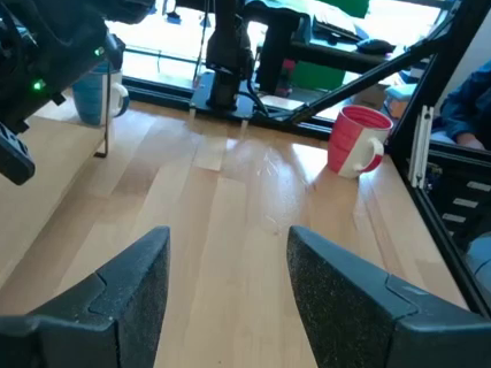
To push the blue mug at 91,86 toward the red mug at 362,127, should I put my hand on the right or left side of the blue mug at 91,86, as seen from the camera?
(a) left
(b) right
(a) left
Which way should I push the blue mug at 91,86 to get it closer to the red mug at 362,127: left or right, from the camera's view?
(a) left
(b) right
(b) right
